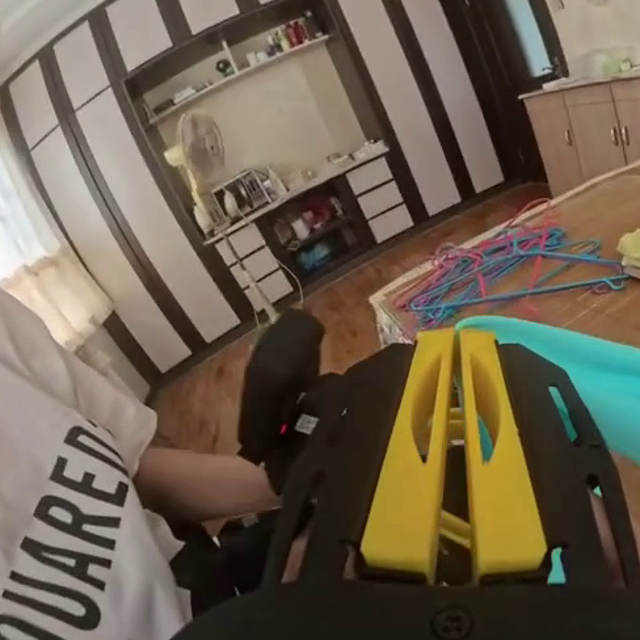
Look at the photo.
I'm wondering how far point x=147, y=281 is from point x=207, y=240. Answer in metres. Number only.
Answer:
0.59
i need the depth for point x=147, y=281
Answer in metres. Number only.
Answer:
2.88
Tell me if point x=560, y=71 is farther away than point x=207, y=240.
Answer:
Nope.
What's the distance from my viewpoint to point x=260, y=154 in metres? Number only.
Answer:
2.98
